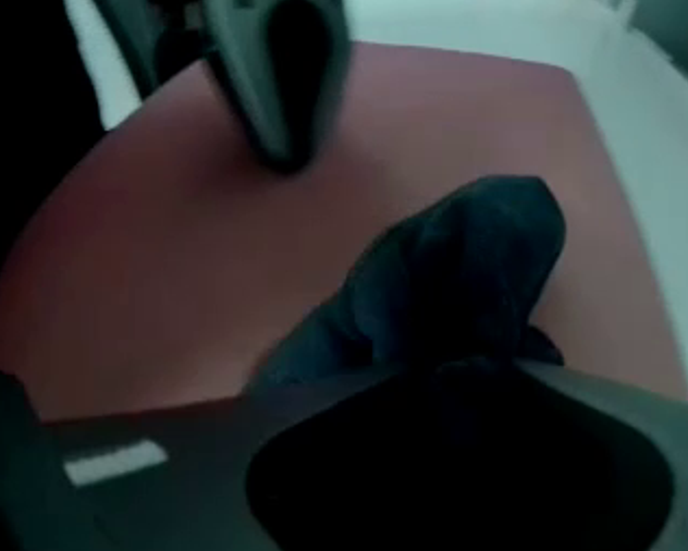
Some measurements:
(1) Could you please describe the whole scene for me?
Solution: A crumpled, dark cloth-like item rests on a smooth reddish-brown surface, with a pale area visible beyond its edge. Dark gripper parts reach in from the top and bottom of the view, and the picture is dim and slightly blurry.
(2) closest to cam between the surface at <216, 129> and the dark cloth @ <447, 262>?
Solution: The dark cloth @ <447, 262>.
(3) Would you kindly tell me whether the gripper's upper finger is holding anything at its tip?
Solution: No, the tip of the upper finger does not appear to be holding anything.
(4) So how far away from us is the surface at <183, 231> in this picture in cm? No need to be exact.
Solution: About 20 centimeters.
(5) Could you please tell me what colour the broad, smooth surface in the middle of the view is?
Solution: It is a reddish-brown colour.
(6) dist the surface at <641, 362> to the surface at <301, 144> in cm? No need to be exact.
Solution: About 20 centimeters.
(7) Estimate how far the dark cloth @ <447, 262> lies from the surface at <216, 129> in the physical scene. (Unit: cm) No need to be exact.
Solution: About 22 centimeters.
